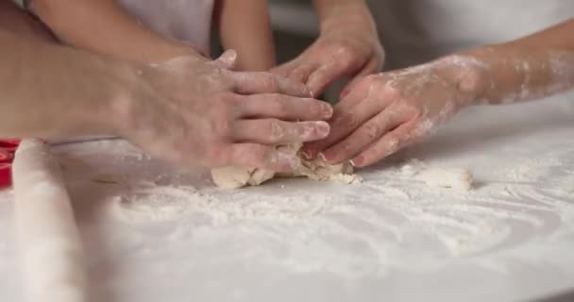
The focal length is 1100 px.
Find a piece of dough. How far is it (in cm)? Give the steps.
Location: (264, 176)
Edges: (211, 177), (351, 168)
Span in pixels = √((351 − 211)² + (177 − 168)²) = 140 px
Physical span ≈ 12.0 cm
Distance = focal length × physical span ÷ span in pixels = 1100 × 12.0 ÷ 140 = 94.3 cm
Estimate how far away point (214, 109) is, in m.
0.890
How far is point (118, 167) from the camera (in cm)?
99.5
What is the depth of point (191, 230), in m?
0.853
